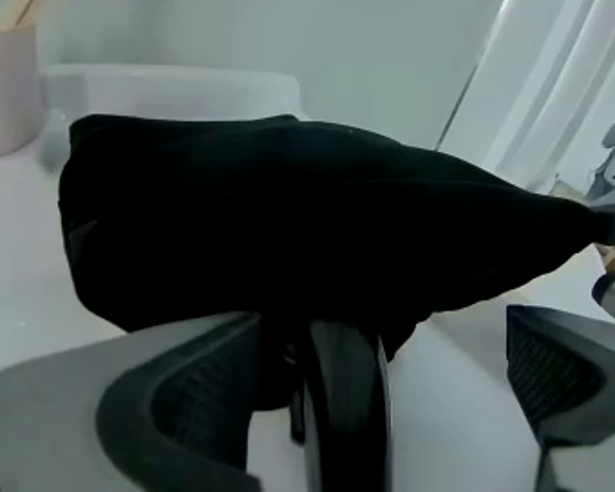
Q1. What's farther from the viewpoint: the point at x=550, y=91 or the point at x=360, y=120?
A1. The point at x=550, y=91.

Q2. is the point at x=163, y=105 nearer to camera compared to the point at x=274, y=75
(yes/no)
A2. Yes.

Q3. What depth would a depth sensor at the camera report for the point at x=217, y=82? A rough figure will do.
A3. 30 cm.

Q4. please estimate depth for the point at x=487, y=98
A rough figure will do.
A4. 76 cm.

